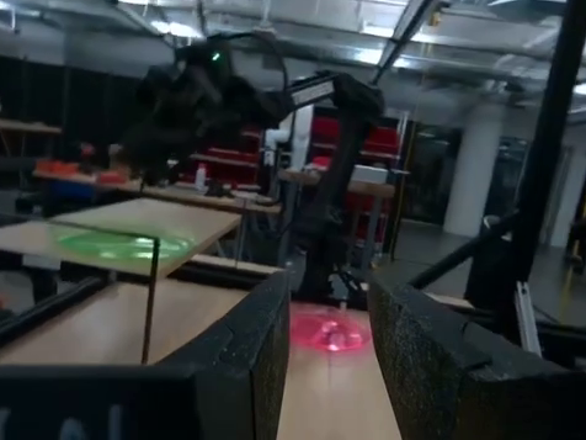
What's the fingertip-to-target distance if the target is the round translucent green plate at column 102, row 244? Use centimetres.

35.4

